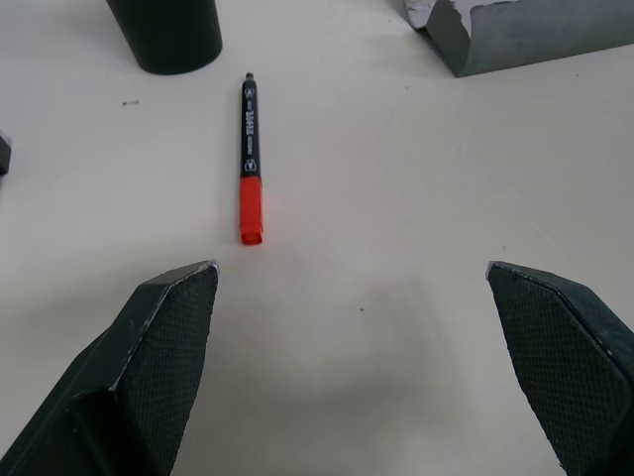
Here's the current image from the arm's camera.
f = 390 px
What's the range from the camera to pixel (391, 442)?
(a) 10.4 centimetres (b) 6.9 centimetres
a
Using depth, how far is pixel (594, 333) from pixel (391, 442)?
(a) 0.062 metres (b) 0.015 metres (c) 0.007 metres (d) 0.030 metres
a
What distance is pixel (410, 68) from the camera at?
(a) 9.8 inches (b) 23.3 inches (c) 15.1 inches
a
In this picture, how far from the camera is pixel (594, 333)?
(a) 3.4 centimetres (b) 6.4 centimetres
b
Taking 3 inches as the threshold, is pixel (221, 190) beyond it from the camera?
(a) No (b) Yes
b
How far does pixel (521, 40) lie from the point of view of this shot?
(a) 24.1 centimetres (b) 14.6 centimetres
a
